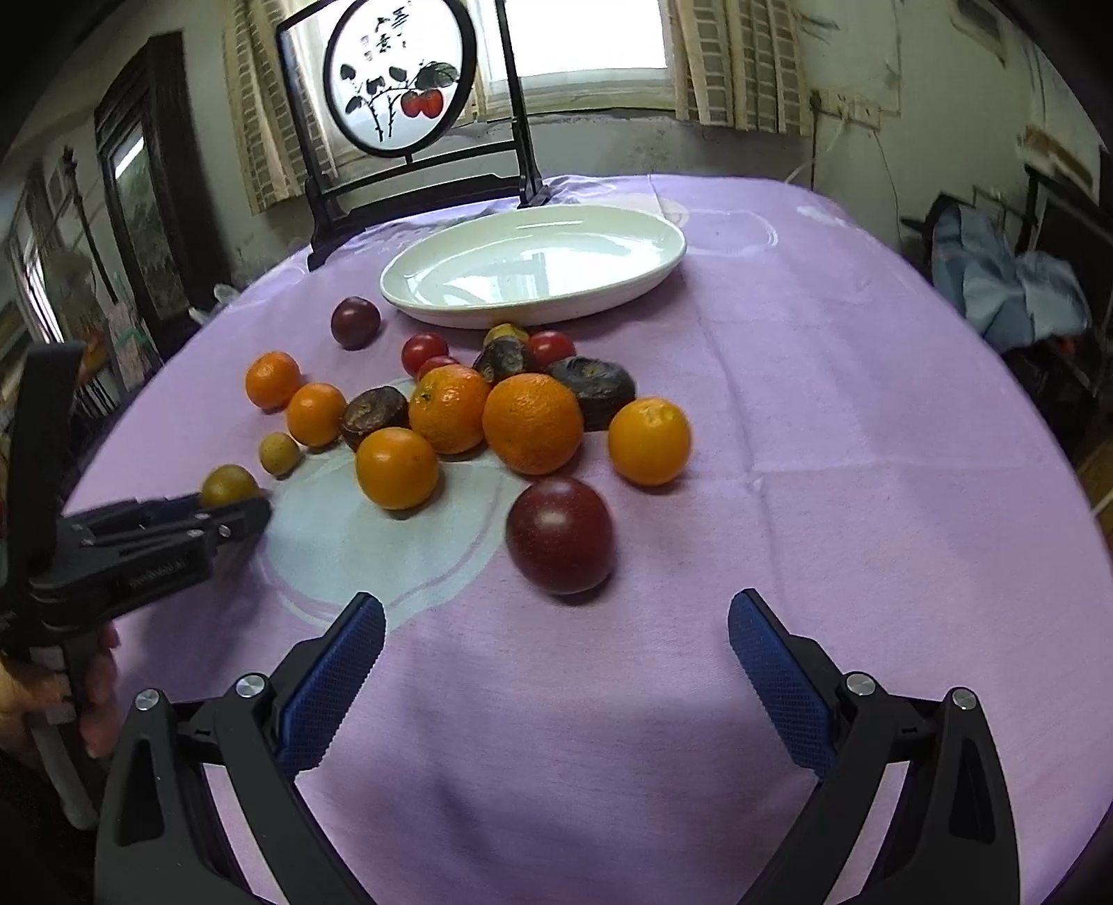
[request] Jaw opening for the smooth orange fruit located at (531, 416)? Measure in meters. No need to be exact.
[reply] 0.04
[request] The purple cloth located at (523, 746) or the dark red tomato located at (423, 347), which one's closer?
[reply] purple cloth
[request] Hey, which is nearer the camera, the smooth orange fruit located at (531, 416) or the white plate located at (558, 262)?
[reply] smooth orange fruit
